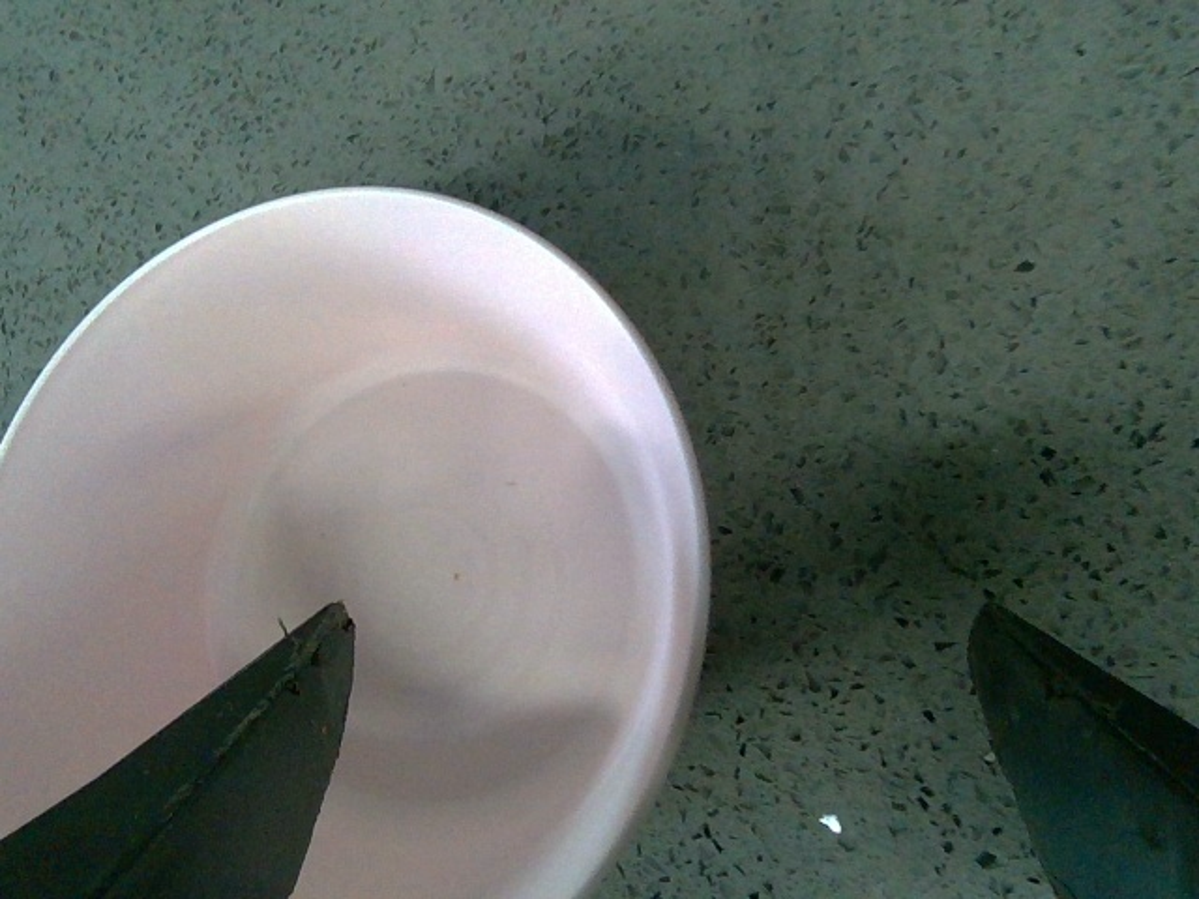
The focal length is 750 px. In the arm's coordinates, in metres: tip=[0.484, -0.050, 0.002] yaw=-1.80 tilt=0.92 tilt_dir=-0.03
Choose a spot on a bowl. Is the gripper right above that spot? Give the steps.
Bowl: at (364, 397)
Going straight down, the gripper lands at: (658, 625)
Error right in the picture ≈ -0.065 m
Error up in the picture ≈ 0.051 m
Picture right, in the arm's axes = (cos(yaw), sin(yaw)) = (cos(-1.80), sin(-1.80)) = (-0.227, -0.974)
Picture up, in the arm's axes = (-sin(yaw), cos(yaw)) = (0.974, -0.227)
Move = error right × picture right + error up × picture up = -0.065 × (-0.227, -0.974) + 0.051 × (0.974, -0.227) = (0.064, 0.052) m
Goal = tip + move = (0.484, -0.050) + (0.064, 0.052) = (0.548, 0.002) m
Distance to move = √(0.064² + 0.052²) = 0.082 m
Lined up (within 0.02 m)? 0.082 ≥ 0.02, so no
